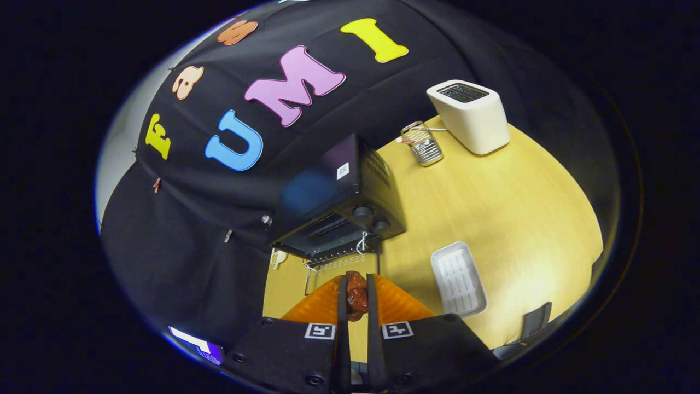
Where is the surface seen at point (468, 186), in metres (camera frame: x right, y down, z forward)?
(0.251, -0.044, 0.338)

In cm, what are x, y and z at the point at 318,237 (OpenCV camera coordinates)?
(-11.6, 12.1, 55.0)

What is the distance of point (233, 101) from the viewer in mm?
505

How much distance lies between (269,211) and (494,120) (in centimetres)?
111.1

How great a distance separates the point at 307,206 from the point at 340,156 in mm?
146

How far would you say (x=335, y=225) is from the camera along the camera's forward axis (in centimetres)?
50.6

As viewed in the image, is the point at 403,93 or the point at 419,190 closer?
the point at 419,190

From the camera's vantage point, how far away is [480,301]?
0.654 feet

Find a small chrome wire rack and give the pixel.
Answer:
(421, 143)

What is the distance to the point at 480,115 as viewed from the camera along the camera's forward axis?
0.23m

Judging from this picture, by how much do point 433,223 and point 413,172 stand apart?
0.627ft

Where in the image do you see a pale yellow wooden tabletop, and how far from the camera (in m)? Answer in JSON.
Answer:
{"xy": [492, 208], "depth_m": 0.278}

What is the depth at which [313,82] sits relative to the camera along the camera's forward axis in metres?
0.52

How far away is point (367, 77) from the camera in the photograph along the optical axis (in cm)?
51.5

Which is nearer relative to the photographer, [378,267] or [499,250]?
[499,250]

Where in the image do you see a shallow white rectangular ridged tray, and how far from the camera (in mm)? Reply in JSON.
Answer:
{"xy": [458, 279], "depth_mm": 252}

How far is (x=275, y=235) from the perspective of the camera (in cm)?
39.9

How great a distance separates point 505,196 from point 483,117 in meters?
0.18

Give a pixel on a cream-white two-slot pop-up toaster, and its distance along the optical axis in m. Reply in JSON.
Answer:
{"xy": [471, 115], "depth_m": 0.243}

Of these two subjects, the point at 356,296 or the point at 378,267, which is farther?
the point at 378,267

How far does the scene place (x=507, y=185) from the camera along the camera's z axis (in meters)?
0.27
